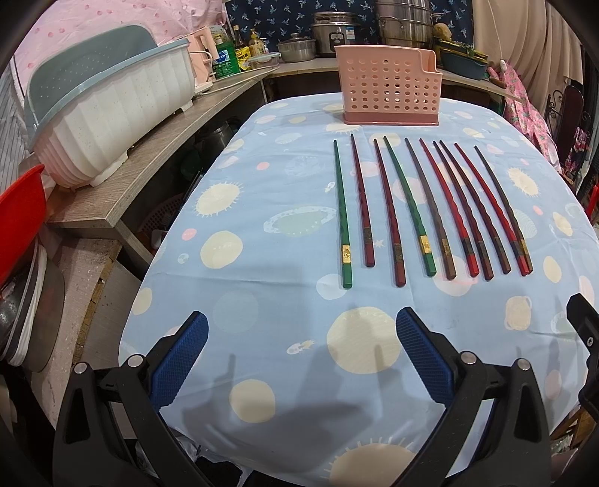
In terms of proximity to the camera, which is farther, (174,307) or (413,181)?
(413,181)

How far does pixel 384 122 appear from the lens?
1.134 ft

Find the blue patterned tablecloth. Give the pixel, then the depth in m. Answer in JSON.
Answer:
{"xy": [262, 262], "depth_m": 0.209}

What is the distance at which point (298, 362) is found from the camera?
14.9 centimetres

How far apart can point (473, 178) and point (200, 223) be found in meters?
0.357

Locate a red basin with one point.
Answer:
(19, 217)

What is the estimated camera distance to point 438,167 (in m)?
0.254

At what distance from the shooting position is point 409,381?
0.406 ft

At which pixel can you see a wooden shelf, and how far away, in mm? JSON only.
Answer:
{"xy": [150, 157], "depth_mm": 281}

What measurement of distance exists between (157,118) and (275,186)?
0.330m

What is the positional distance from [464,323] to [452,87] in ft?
3.325

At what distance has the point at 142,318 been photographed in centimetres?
18.7

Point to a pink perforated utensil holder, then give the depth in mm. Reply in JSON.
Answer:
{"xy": [389, 86], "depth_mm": 293}

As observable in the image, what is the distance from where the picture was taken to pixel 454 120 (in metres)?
0.343

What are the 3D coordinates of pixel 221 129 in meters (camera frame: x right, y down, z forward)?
(-0.248, -0.361, 0.637)

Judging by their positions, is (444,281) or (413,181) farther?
(413,181)

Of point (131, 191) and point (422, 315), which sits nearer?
point (422, 315)

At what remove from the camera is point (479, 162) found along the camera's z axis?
0.251 meters

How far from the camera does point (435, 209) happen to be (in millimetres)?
208

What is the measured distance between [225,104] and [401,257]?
18.93 inches

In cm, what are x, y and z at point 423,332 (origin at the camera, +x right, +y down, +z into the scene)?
(5.3, 3.9, 8.3)
